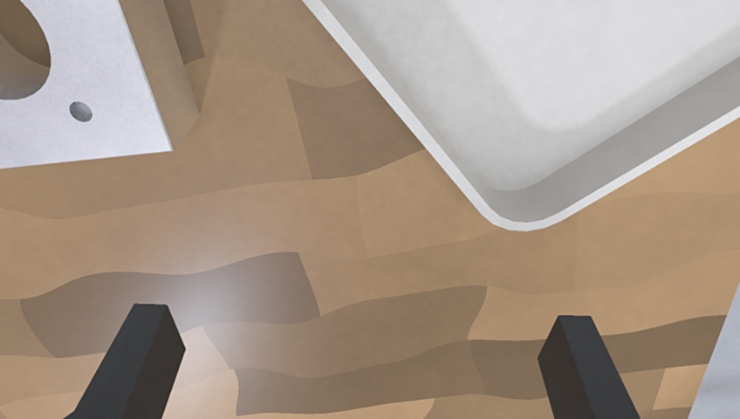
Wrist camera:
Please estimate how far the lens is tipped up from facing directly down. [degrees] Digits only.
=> 34
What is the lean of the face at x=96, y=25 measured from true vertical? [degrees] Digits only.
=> 90
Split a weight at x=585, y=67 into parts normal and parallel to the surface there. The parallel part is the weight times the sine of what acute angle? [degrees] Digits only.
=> 0
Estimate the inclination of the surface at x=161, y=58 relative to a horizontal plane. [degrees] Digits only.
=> 90
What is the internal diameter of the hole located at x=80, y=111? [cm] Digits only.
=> 0.7
